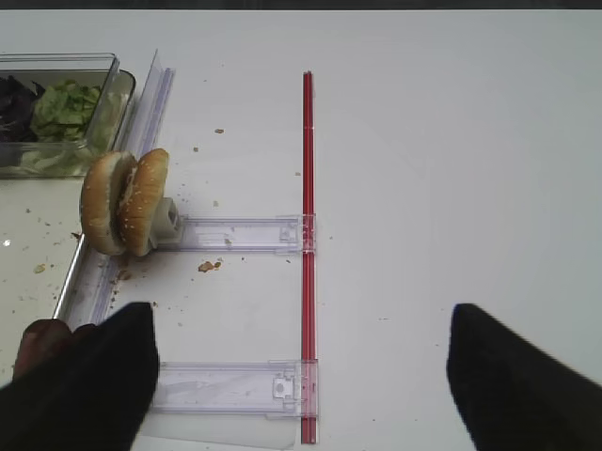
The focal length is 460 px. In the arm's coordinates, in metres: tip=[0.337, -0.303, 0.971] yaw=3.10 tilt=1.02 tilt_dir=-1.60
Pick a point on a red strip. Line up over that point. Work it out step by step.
Red strip: pixel (308, 348)
Spot straight below the gripper: below the image
Gap right in the image: about -0.001 m
Gap up in the image: about 0.080 m
Image right, in the arm's axes = (cos(yaw), sin(yaw)) = (cos(3.10), sin(3.10)) = (-0.999, 0.042)
Image up, in the arm's axes = (-sin(yaw), cos(yaw)) = (-0.042, -0.999)
Move = gap right * image right + gap up * image up = -0.001 * (-0.999, 0.042) + 0.080 * (-0.042, -0.999) = (-0.002, -0.080) m
Goal = tip + move = (0.337, -0.303) + (-0.002, -0.080) = (0.335, -0.383) m
Distance to move = sqrt((-0.002)^2 + (-0.080)^2) = 0.080 m
Lined up before moving (within 0.02 m)? 0.080 >= 0.02, so no
